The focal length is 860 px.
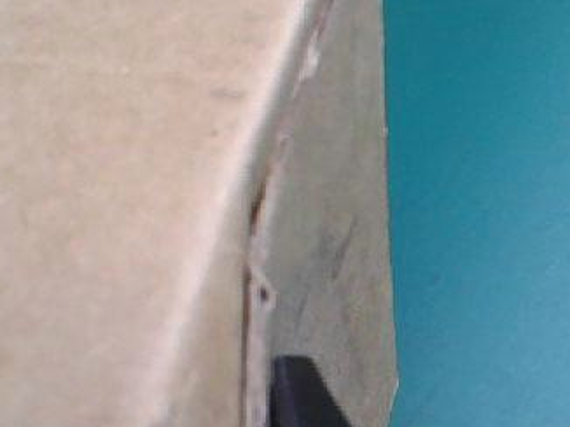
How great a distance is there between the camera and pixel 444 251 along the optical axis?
0.926ft

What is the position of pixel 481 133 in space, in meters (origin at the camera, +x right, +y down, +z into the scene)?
(0.068, -0.028, 0.304)

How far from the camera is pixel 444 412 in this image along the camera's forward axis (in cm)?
25.5

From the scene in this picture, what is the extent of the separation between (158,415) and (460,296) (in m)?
0.204

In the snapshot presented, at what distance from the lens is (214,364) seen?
9.3cm

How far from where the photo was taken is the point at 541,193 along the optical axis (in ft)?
0.946

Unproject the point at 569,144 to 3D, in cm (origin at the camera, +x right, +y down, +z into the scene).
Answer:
(9.5, -2.3, 29.6)

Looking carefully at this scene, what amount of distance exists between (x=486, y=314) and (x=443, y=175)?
0.174ft

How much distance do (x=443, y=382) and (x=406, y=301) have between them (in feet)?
0.093

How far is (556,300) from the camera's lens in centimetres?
26.8

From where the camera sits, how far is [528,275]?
0.273m

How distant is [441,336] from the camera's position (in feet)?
0.877

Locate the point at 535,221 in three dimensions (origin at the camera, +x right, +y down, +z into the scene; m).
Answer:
(0.080, 0.002, 0.283)

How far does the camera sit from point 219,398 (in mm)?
93

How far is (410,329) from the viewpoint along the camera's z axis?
0.889 feet
